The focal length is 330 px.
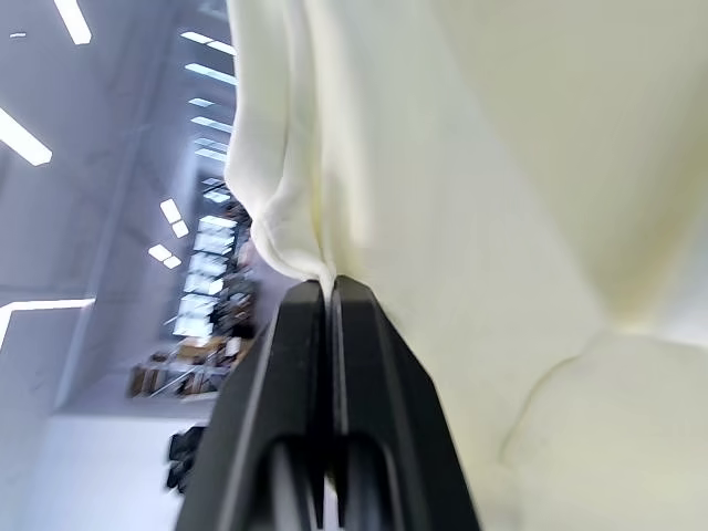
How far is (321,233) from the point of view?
0.321 ft

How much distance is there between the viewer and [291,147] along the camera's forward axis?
0.104 m

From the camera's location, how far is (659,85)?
0.179 m

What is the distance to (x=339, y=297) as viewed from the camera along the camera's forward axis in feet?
0.254

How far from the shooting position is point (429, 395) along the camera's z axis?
0.062 metres

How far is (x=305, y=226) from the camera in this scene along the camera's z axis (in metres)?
0.097
